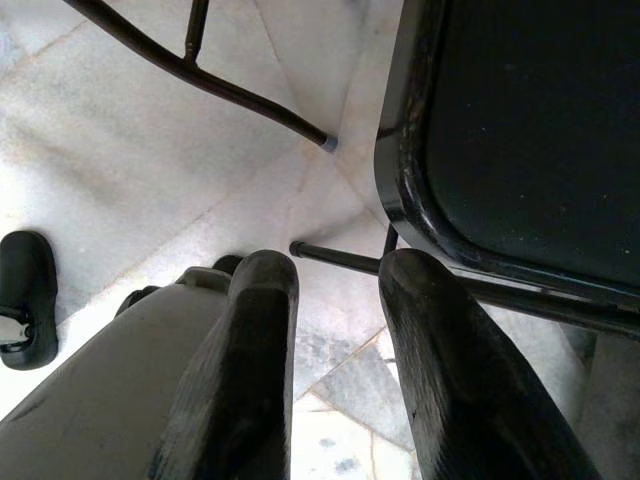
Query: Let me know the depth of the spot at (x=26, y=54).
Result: The spot at (x=26, y=54) sits about 0.563 meters away.
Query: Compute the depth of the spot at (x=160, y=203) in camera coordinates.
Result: That's 0.587 meters.
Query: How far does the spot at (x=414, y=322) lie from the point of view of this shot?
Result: Approximately 0.074 meters.
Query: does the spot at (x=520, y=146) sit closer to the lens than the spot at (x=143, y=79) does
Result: yes
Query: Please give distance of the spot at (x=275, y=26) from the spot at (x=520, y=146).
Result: Approximately 0.486 meters.
